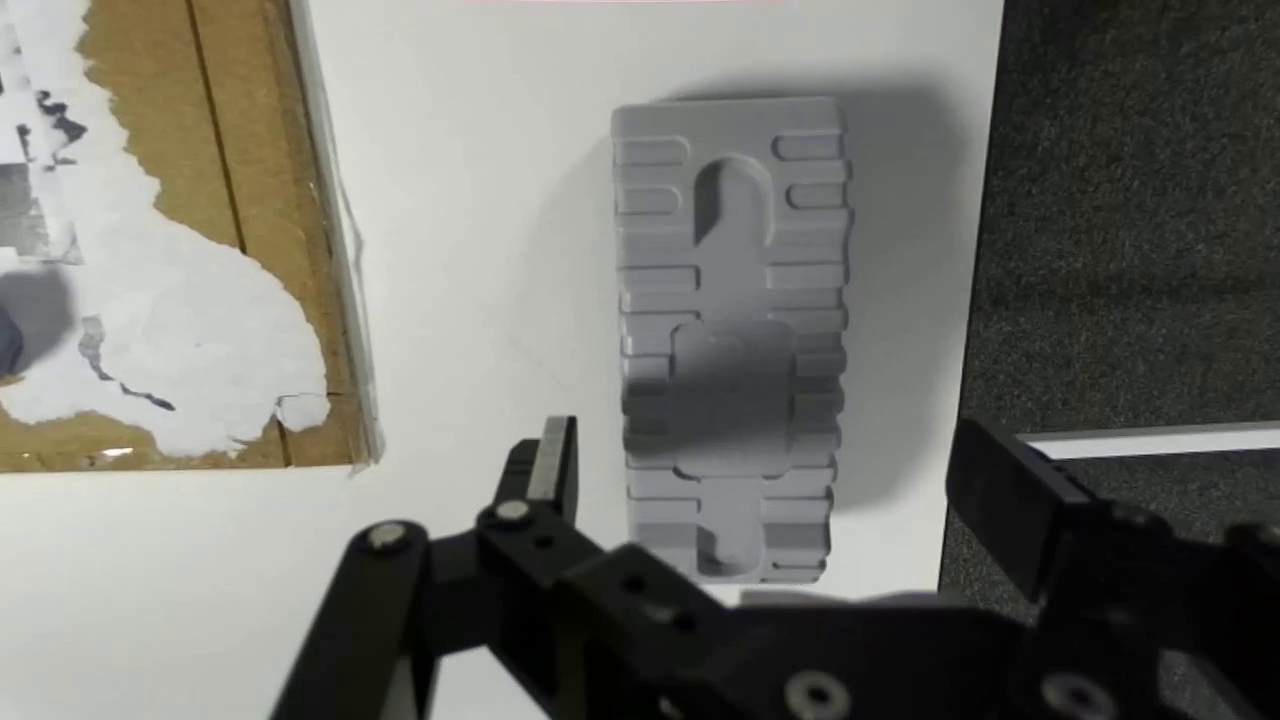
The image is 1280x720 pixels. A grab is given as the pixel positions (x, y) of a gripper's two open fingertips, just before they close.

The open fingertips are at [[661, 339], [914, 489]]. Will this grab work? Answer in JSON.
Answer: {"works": false, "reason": "finger_hits_object"}

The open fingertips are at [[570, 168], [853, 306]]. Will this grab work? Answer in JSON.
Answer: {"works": true}

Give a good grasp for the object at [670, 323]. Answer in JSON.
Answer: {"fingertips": [[582, 352], [855, 342]]}

